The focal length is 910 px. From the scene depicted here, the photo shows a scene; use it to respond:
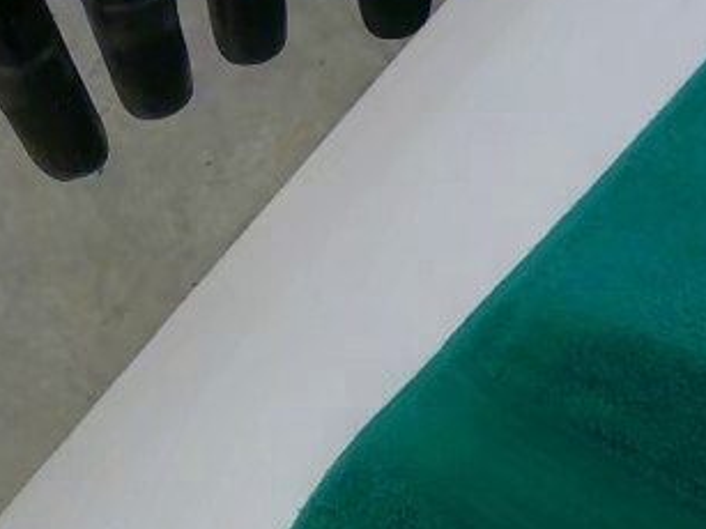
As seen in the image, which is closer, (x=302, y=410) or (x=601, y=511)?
(x=601, y=511)

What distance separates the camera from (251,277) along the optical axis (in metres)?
0.561

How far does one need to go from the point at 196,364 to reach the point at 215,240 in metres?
0.153

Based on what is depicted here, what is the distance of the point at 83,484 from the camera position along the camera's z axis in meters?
0.532

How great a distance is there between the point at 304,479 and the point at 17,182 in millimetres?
373

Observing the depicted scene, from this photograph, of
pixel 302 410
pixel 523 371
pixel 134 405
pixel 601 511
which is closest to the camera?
pixel 601 511

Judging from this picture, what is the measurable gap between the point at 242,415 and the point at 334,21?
1.155ft

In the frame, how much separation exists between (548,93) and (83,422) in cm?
40.6

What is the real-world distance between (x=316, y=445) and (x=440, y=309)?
0.228ft

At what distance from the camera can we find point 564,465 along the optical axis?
0.746 feet

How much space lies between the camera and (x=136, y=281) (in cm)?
64.7

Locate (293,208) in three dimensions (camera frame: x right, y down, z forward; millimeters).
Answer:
(-38, -35, 599)

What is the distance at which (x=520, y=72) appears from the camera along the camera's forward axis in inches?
17.92

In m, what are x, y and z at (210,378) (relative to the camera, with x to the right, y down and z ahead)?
(-0.076, 0.062, 0.488)

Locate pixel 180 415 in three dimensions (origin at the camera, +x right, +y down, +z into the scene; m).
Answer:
(-0.092, 0.081, 0.485)

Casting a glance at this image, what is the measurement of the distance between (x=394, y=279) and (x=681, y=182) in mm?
146

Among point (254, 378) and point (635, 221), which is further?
point (254, 378)

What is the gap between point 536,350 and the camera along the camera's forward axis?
0.270m

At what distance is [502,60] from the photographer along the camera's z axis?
488mm

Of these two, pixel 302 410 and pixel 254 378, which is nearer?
pixel 302 410

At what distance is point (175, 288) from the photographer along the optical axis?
65.5 centimetres

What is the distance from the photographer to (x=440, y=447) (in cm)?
27.2

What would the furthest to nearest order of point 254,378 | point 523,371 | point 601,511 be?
point 254,378 > point 523,371 > point 601,511
